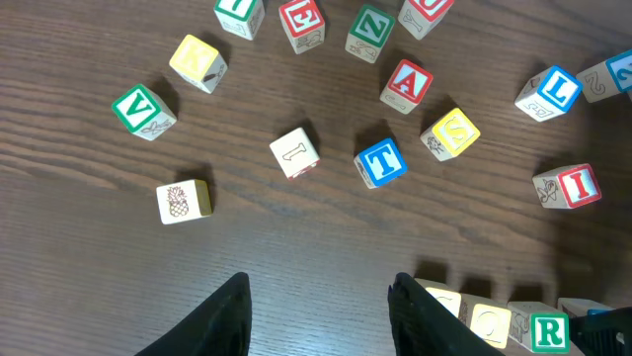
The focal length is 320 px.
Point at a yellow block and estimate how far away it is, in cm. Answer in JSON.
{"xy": [194, 57], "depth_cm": 25.7}
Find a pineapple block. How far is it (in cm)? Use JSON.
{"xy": [183, 196], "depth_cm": 24.7}
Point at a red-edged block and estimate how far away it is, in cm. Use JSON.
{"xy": [578, 181], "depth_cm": 25.6}
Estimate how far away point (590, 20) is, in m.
0.30
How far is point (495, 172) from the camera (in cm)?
28.6
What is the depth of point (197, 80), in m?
0.26
